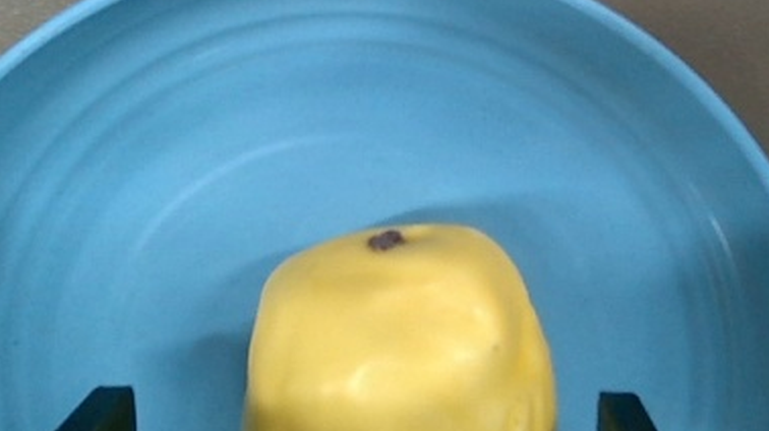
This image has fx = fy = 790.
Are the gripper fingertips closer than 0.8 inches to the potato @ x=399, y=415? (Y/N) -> N
